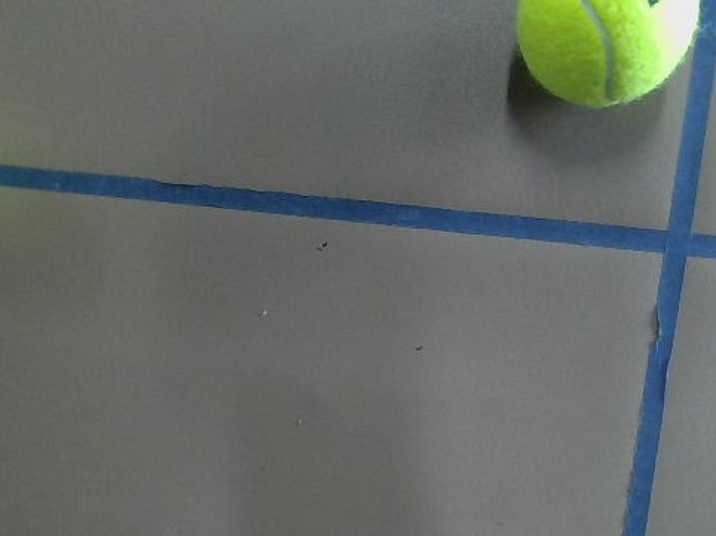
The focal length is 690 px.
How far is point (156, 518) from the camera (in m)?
0.339
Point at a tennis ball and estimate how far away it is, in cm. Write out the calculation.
Pixel: (597, 52)
Edges: (522, 53), (685, 53)
Size in the image = 685 - 522 = 163 px
Real size ≈ 6.1 cm
Distance from the camera = focal length · real size / size in the image = 690 · 6.1 / 163 = 25.8 cm
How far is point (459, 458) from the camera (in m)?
0.325
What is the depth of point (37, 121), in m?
0.323
